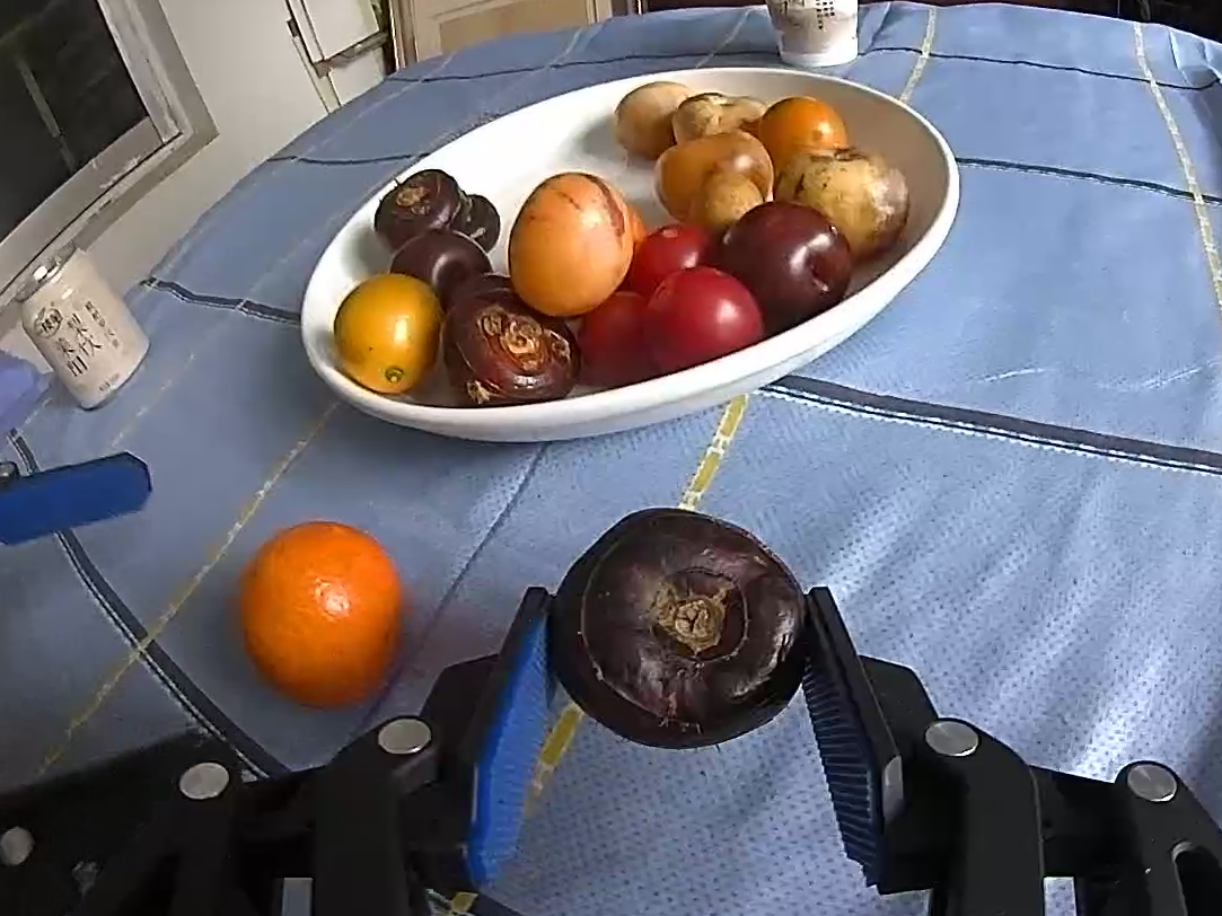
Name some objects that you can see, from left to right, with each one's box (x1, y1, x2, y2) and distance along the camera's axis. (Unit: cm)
orange fruit: [239, 521, 403, 708]; 14.2 cm
white oval plate: [301, 68, 958, 442]; 33.3 cm
brown potato: [615, 81, 691, 160]; 31.1 cm
brown potato: [657, 130, 774, 220]; 24.3 cm
brown potato: [671, 91, 765, 143]; 28.1 cm
brown potato: [687, 169, 766, 232]; 22.0 cm
orange fruit: [750, 96, 850, 171]; 25.6 cm
brown potato: [775, 149, 909, 262]; 20.7 cm

